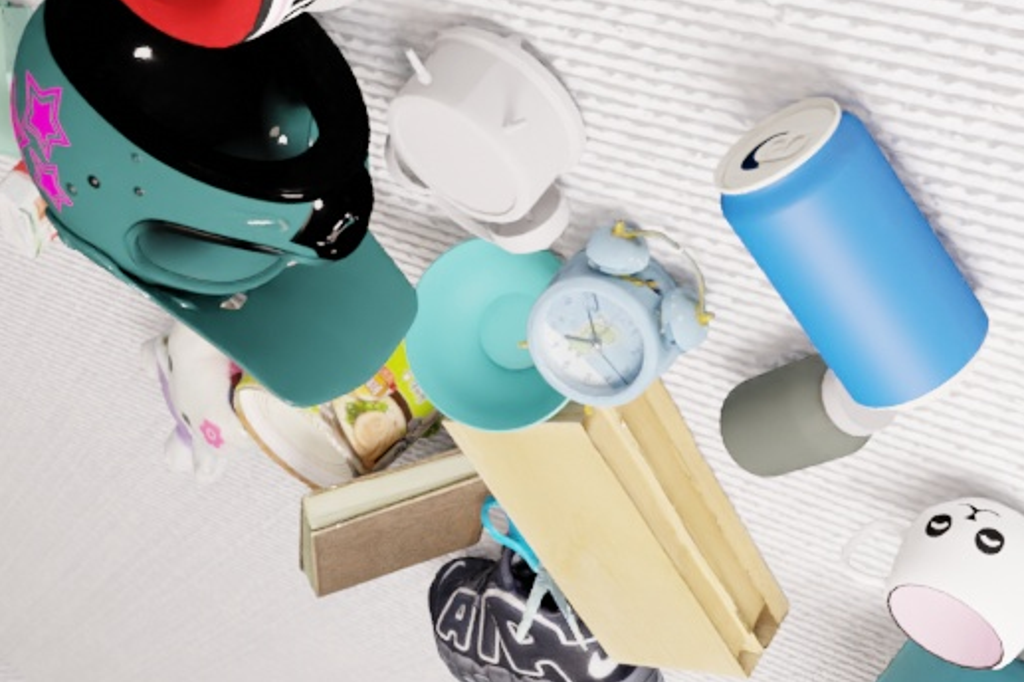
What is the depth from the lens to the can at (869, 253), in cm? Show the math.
Edge pixels: (759, 122), (943, 386)
True size across the view ≈ 15.6 cm
Size in pixels = √((943 - 759)² + (386 - 122)²) = 322 px
Focal length ≈ 1820 px
Depth = focal length · true size / size in pixels = 1820 · 15.6 / 322 = 88.2 cm
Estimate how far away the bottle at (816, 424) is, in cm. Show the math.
Edge pixels: (734, 461), (890, 410)
True size across the view ≈ 9.1 cm
Size in pixels = √((890 - 734)² + (461 - 410)²) = 164 px
Depth = focal length · true size / size in pixels = 1820 · 9.1 / 164 = 101.0 cm
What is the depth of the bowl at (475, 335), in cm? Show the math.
Edge pixels: (483, 240), (483, 430)
True size across the view ≈ 11.9 cm
Size in pixels = 430 - 240 = 190 px
Depth = focal length · true size / size in pixels = 1820 · 11.9 / 190 = 114.0 cm
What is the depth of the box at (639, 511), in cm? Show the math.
Edge pixels: (576, 406), (746, 677)
True size across the view ≈ 21.3 cm
Size in pixels = √((746 - 576)² + (677 - 406)²) = 320 px
Depth = focal length · true size / size in pixels = 1820 · 21.3 / 320 = 121.1 cm
